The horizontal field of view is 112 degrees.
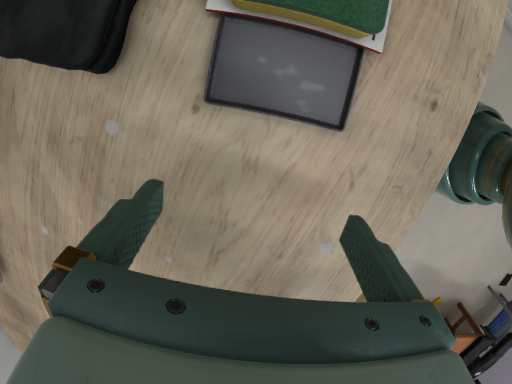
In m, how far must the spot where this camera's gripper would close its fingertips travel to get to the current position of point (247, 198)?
0.074

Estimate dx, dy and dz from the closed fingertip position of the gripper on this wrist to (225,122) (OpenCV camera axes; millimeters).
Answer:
(-24, -66, 46)

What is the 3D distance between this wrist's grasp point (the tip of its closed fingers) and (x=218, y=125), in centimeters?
8.5

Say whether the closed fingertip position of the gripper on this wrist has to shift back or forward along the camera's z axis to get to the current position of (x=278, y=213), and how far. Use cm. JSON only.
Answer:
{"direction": "forward", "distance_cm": 8.0}

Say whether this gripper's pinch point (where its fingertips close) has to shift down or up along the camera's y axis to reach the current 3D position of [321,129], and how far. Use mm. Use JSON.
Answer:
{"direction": "up", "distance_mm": 62}

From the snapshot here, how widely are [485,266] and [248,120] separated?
234.7cm

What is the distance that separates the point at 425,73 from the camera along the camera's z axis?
178 millimetres

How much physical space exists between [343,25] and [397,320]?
0.154m

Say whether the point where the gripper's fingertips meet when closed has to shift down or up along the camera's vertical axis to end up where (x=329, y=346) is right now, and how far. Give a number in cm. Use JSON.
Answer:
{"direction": "down", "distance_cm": 2.3}

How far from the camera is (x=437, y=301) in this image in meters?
1.566

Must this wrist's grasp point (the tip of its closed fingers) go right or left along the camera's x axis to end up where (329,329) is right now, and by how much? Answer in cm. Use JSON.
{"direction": "right", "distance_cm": 1.7}

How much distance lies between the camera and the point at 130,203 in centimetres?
11.2

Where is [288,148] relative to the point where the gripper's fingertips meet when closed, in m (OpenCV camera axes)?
(0.026, -0.047, 0.055)

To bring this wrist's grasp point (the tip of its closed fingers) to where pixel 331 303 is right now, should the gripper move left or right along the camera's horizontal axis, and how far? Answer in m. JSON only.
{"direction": "right", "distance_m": 0.020}

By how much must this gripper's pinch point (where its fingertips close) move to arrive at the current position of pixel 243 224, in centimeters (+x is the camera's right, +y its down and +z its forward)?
(-1.2, 1.7, 8.4)

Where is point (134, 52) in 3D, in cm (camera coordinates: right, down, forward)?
(-9.6, -11.0, 17.2)

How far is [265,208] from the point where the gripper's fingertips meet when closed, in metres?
0.078

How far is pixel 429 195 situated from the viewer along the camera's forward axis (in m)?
0.226

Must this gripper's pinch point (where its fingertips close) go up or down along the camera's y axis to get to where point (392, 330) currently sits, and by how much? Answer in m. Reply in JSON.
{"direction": "down", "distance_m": 0.025}

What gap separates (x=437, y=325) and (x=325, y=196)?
170 mm
